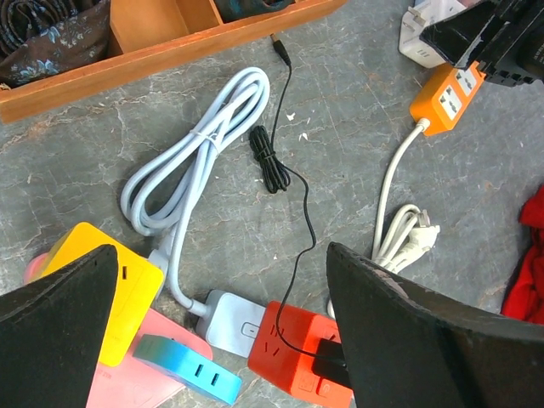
Is 'go left' good advice for getting the gripper to the white plug at (410, 44), judging by the camera view?
Answer: No.
If this photo were mirrored left-to-right, would the blue plug at (170, 357) then appear to the right of the white plug at (410, 44)?
Answer: Yes.
Should a planner that only sees the right half of the picture be able to grasp the blue plug at (170, 357)?
Answer: No.
Does reaching the blue plug at (170, 357) with the camera take a longer move than reaching the white plug at (410, 44)?
Answer: No.
